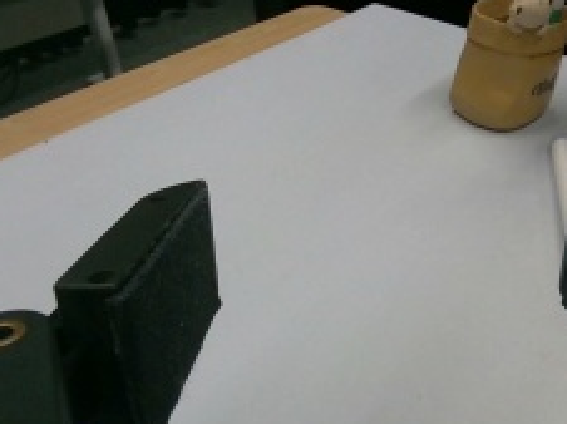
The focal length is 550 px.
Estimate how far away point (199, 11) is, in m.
2.511
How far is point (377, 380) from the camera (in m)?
0.246
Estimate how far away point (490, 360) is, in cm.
25.4
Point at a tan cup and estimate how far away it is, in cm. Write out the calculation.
Pixel: (508, 71)
Endpoints: (463, 51), (555, 76)
Apparent size = √((555 − 463)² + (76 − 51)²) = 95 px
Real size ≈ 6.9 cm
Distance = focal length × real size ÷ apparent size = 550 × 6.9 ÷ 95 = 39.9 cm
